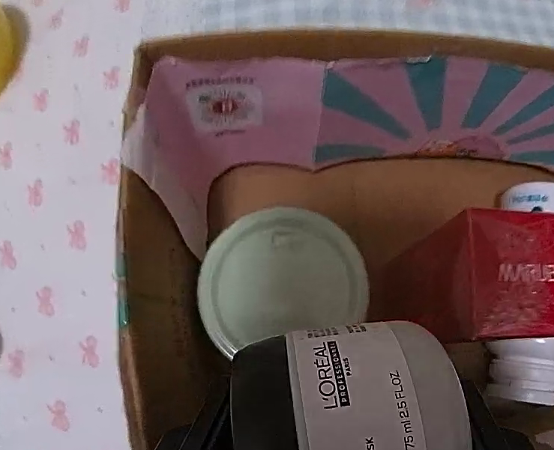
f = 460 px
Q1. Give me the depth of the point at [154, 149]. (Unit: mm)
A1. 174 mm from the camera.

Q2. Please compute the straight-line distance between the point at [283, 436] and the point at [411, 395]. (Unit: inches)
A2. Roughly 1.0 in.

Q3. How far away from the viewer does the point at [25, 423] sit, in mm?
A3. About 218 mm from the camera.

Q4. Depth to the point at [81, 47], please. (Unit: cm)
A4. 28.1 cm from the camera.

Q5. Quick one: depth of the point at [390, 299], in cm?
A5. I'd estimate 21.9 cm.

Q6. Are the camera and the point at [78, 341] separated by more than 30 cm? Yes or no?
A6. No

